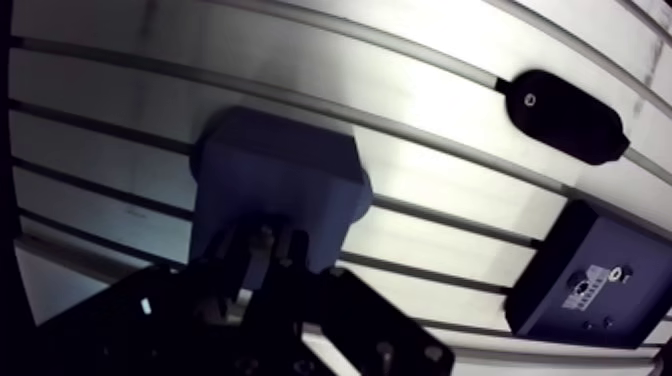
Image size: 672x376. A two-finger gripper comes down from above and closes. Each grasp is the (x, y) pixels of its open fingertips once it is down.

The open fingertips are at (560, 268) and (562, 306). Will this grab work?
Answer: No

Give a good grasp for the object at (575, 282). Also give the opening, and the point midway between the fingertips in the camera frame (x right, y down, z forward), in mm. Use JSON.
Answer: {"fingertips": [[560, 295], [594, 265]], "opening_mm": 41, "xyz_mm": [217, 72, 282]}

